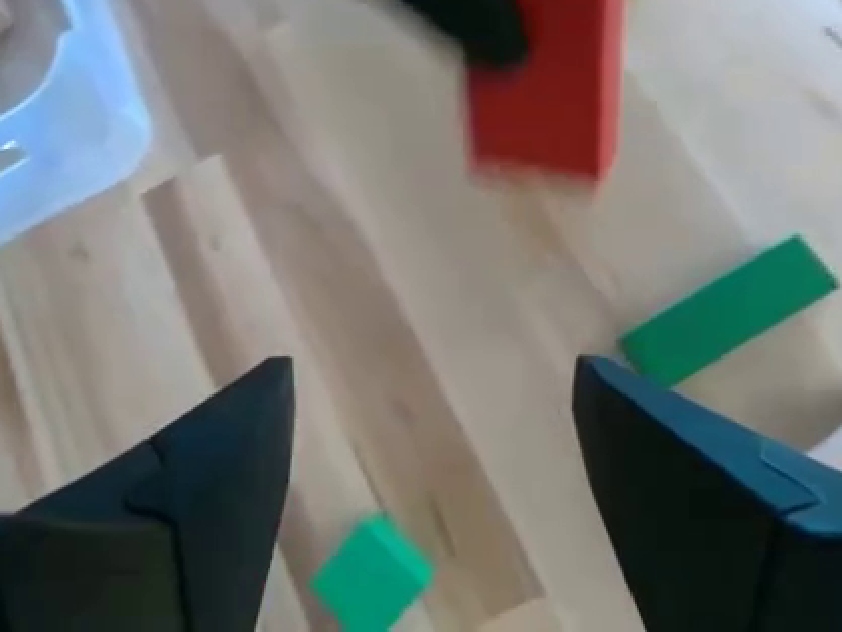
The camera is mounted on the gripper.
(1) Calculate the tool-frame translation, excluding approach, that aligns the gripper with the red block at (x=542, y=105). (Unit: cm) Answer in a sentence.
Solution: To center the red block at (x=542, y=105) on the tool axis, the gripper moves 2.0 cm right and 4.2 cm up.
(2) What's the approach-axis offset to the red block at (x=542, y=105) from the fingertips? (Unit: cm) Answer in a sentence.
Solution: The red block at (x=542, y=105) lies ahead of the gripper tips, along the gripper axis, by 3.0 cm.
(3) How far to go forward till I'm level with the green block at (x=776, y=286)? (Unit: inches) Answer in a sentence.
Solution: Moving straight along its axis, the tool tip reaches the level of the green block at (x=776, y=286) after 4.9 in.
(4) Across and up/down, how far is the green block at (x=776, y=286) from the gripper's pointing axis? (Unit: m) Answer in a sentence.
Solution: In the gripper's own frame, pointing the fingers straight at the green block at (x=776, y=286) calls for a shift of 0.134 m right and 0.033 m down.
